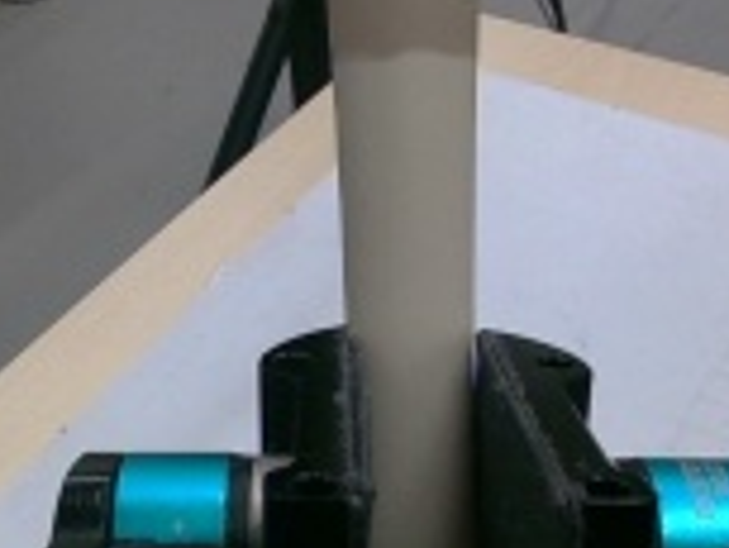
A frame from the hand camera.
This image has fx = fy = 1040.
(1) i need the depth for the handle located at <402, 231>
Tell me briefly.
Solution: Depth: 9.7 centimeters.
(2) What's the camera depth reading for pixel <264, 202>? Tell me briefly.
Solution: Depth: 65.6 centimeters.
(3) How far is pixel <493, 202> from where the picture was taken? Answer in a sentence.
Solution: The depth is 63.6 centimeters.
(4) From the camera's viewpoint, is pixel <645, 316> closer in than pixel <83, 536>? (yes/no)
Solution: no
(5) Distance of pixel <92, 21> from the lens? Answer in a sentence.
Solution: The depth is 212.7 centimeters.
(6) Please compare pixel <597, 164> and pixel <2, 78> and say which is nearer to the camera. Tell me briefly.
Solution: Pixel <597, 164>, I think.
